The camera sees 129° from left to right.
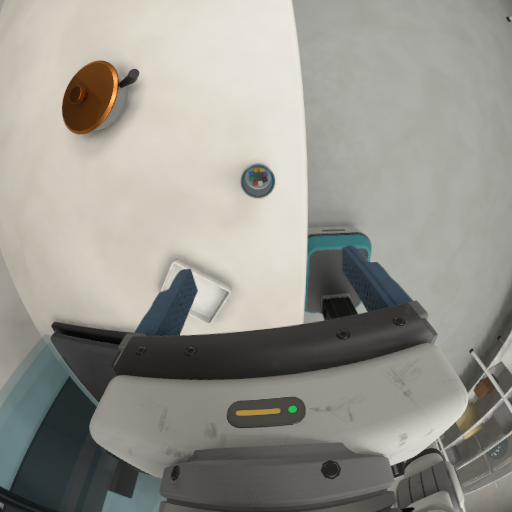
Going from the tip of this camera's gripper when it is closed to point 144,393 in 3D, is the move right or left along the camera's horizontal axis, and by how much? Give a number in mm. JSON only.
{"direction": "left", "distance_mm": 41}

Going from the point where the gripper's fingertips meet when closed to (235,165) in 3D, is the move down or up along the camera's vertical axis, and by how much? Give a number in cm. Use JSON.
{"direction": "up", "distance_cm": 19.8}

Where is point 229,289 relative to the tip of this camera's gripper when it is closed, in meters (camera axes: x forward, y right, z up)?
(0.386, -0.073, -0.072)

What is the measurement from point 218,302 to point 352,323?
0.542 metres

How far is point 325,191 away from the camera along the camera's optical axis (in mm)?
1283

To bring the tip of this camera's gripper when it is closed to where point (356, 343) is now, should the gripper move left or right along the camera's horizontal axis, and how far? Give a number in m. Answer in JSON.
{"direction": "right", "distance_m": 0.022}

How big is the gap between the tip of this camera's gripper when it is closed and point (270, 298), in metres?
0.431

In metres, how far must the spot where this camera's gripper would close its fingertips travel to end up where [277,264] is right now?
0.380

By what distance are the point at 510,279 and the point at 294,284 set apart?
3.256 m

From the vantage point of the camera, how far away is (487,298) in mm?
1646

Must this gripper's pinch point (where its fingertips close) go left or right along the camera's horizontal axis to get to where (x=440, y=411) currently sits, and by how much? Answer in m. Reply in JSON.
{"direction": "right", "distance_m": 0.036}

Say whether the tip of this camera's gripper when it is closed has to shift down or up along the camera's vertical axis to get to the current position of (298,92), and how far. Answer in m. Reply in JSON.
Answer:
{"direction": "up", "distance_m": 0.346}

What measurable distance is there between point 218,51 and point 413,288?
6.499 feet

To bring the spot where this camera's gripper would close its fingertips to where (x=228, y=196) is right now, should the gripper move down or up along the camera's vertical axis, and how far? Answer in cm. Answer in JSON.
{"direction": "up", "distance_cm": 13.8}

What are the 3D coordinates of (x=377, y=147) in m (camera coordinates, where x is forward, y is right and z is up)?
(1.150, 0.745, 0.665)

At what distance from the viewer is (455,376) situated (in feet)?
0.126

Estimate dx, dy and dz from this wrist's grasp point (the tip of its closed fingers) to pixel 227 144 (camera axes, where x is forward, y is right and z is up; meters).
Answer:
(0.265, -0.067, 0.240)

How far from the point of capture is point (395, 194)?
49.86 inches

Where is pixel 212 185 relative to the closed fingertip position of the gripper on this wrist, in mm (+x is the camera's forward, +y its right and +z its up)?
(302, -101, 161)

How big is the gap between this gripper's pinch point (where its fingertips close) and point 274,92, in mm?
407
